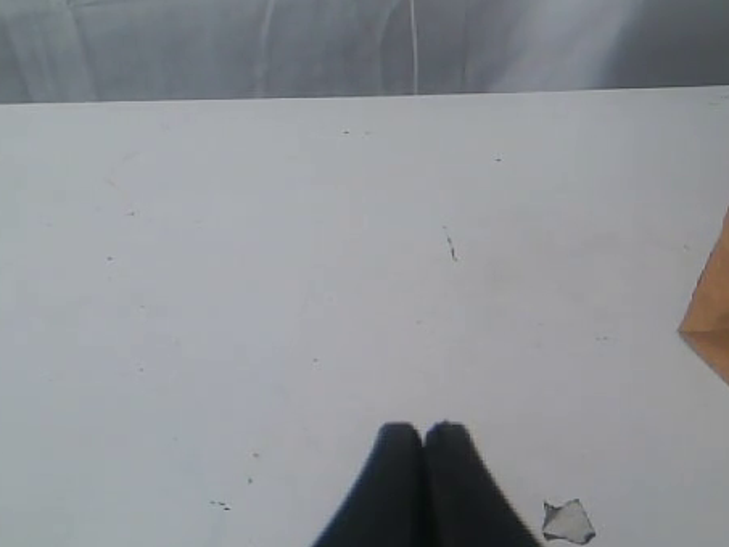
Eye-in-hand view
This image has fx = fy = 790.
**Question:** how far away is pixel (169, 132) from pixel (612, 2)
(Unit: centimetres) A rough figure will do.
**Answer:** 41 cm

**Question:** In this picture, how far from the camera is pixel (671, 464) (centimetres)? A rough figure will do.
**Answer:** 34 cm

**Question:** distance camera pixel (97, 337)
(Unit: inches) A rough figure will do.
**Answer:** 17 in

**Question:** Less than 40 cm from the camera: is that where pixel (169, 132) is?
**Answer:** No

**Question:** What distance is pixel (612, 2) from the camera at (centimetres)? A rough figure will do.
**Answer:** 71 cm

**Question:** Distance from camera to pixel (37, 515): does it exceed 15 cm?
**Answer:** Yes

